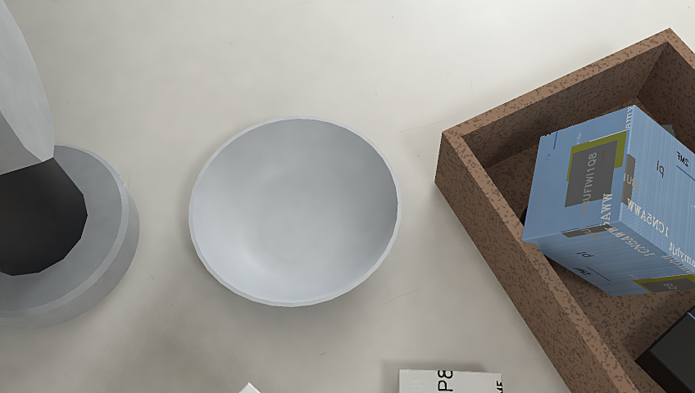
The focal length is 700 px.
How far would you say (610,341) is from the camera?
0.495 meters

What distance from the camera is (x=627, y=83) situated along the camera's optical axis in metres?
0.557

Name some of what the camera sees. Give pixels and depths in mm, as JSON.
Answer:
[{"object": "box", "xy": [616, 204], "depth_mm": 403}, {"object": "bowl", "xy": [295, 210], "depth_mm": 551}]

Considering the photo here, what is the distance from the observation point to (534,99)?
0.506 m

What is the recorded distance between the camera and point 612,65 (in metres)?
0.518

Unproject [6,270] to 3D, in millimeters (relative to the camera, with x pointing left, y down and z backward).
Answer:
(240, 52, -491)

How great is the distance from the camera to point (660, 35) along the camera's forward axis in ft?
1.734

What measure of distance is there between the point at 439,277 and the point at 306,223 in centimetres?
11.1

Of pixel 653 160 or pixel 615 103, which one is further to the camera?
pixel 615 103

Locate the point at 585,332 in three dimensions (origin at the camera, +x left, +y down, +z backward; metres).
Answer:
(-0.145, 0.083, -0.426)

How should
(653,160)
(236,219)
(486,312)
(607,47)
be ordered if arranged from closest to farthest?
(653,160) < (486,312) < (236,219) < (607,47)

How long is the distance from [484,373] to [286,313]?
0.150 m

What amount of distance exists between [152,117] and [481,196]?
0.296 m

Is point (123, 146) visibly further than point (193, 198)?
Yes

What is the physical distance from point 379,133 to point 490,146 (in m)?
0.100

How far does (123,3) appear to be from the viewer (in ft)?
2.179

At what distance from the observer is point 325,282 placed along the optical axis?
1.679 feet

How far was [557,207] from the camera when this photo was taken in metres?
0.441
